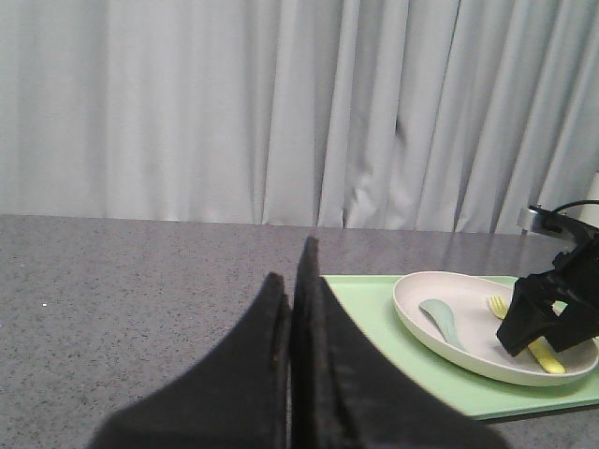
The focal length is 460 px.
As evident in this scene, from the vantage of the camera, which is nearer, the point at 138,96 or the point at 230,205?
the point at 138,96

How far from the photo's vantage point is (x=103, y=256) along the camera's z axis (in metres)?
0.62

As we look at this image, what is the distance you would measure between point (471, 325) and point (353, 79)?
18.56 inches

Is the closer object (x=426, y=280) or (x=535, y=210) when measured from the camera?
(x=535, y=210)

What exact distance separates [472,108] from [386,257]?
0.37 metres

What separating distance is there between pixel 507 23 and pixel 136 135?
2.300ft

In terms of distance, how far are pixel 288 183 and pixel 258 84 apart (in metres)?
0.18

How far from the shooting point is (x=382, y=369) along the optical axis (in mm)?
73

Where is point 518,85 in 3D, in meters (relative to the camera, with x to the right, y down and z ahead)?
(0.428, -0.232, 0.910)

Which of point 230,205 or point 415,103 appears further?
point 415,103

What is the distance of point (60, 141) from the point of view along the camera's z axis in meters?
0.70

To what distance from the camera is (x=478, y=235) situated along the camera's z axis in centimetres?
98.9

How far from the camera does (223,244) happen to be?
28.44 inches

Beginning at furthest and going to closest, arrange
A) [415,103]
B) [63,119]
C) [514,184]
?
[514,184]
[415,103]
[63,119]

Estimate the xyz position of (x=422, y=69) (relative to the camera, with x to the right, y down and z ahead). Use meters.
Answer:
(0.227, -0.250, 0.858)

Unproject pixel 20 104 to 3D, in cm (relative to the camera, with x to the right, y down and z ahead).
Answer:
(-40.5, -14.4, 67.0)

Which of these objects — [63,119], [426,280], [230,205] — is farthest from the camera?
[230,205]

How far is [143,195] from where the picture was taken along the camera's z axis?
30.32 inches

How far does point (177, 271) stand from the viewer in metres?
0.61

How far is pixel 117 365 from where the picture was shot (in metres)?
0.41

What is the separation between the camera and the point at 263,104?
0.79 metres

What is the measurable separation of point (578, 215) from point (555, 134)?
0.661ft

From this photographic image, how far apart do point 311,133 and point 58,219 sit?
1.427 feet
